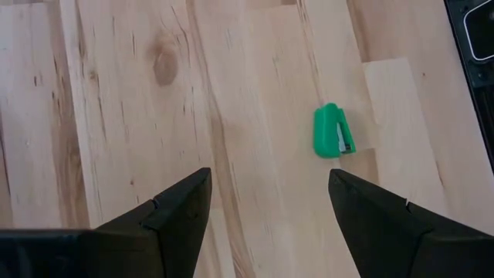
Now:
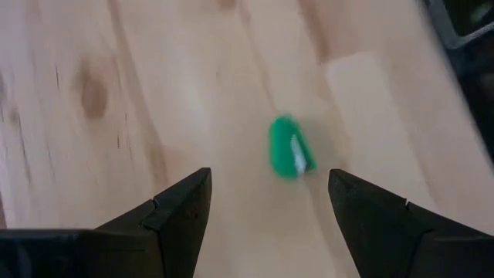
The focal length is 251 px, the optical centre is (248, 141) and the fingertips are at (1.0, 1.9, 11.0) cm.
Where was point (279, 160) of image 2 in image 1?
[325, 141]
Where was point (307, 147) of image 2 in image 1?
[347, 133]
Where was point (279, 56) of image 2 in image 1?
[329, 52]
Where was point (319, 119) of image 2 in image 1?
[357, 110]
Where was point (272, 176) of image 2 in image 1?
[313, 155]
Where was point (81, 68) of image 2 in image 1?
[155, 40]
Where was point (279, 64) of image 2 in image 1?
[328, 59]
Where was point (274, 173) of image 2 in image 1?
[315, 153]
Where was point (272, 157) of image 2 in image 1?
[315, 138]
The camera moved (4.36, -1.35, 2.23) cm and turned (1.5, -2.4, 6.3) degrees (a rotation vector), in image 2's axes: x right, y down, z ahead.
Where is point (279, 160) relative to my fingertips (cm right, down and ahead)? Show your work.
Same point in image 1: (325, 141)
Lens distortion: small
Without the rotation = (325, 141) rotated by (-1.5, 2.4, -6.3) degrees = (337, 138)
Disparity in x = 337 - 279 = 58 px
Pixels from centre = 337 - 248 = 89 px
Depth = (focal length * move right - pixels from centre * move ahead) / disparity = (251 * 4.36 - 89 * 2.23) / 58 = (1094.36 - 198.47) / 58 = 895.89 / 58 = 15.4 cm
Right of the camera = (x - centre x) * depth / focal length = (279 - 248) * 15.4 / 251 = 1.9 cm
Down from the camera = (y - centre y) * depth / focal length = (160 - 141) * 15.4 / 251 = 1.2 cm
From the fingertips = (right, down, depth) - fingertips = (1.9, 1.2, 15.4) - (1.0, 1.9, 11.0) = (0.9, -0.7, 4.4) cm
Between the fingers? no
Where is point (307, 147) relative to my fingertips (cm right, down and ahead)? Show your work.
Same point in image 1: (347, 133)
Lens distortion: small
Without the rotation = (347, 133) rotated by (-1.5, 2.4, -6.3) degrees = (358, 128)
Disparity in x = 358 - 307 = 51 px
Pixels from centre = 358 - 248 = 110 px
Depth = (focal length * move right - pixels from centre * move ahead) / disparity = (251 * 4.36 - 110 * 2.23) / 51 = (1094.36 - 245.3) / 51 = 849.06 / 51 = 16.6 cm
Right of the camera = (x - centre x) * depth / focal length = (307 - 248) * 16.6 / 251 = 3.9 cm
Down from the camera = (y - centre y) * depth / focal length = (147 - 141) * 16.6 / 251 = 0.4 cm
From the fingertips = (right, down, depth) - fingertips = (3.9, 0.4, 16.6) - (1.0, 1.9, 11.0) = (2.9, -1.5, 5.6) cm
Between the fingers? no
